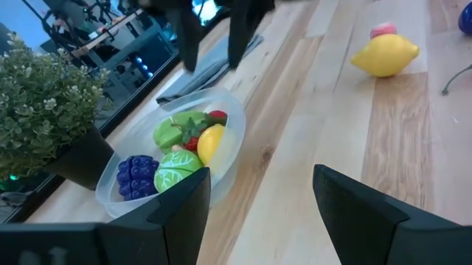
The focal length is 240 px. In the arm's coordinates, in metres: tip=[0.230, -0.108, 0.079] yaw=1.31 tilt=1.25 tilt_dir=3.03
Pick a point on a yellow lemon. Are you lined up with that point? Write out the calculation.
Yellow lemon: pixel (389, 52)
Spot straight below the gripper: (310, 263)
Offset right in the picture: about 0.132 m
Offset up in the picture: about 0.173 m
Picture right, in the arm's axes = (cos(yaw), sin(yaw)) = (cos(1.31), sin(1.31)) = (0.258, 0.966)
Picture up, in the arm's axes = (-sin(yaw), cos(yaw)) = (-0.966, 0.258)
Move = offset right * picture right + offset up * picture up = 0.132 * (0.258, 0.966) + 0.173 * (-0.966, 0.258) = (-0.133, 0.172) m
New position = tip + move = (0.230, -0.108) + (-0.133, 0.172) = (0.097, 0.064) m
Length of the move = sqrt((-0.133)^2 + 0.172^2) = 0.217 m
Lined up (within 0.02 m)? 0.217 >= 0.02, so no
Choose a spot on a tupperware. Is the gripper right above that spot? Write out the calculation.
Tupperware: pixel (210, 99)
Spot straight below the gripper: (310, 263)
Offset right in the picture: about -0.076 m
Offset up in the picture: about 0.201 m
Picture right, in the arm's axes = (cos(yaw), sin(yaw)) = (cos(1.31), sin(1.31)) = (0.258, 0.966)
Picture up, in the arm's axes = (-sin(yaw), cos(yaw)) = (-0.966, 0.258)
Move = offset right * picture right + offset up * picture up = -0.076 * (0.258, 0.966) + 0.201 * (-0.966, 0.258) = (-0.214, -0.022) m
New position = tip + move = (0.230, -0.108) + (-0.214, -0.022) = (0.016, -0.130) m
Length of the move = sqrt((-0.214)^2 + (-0.022)^2) = 0.215 m
Lined up (within 0.02 m)? 0.215 >= 0.02, so no
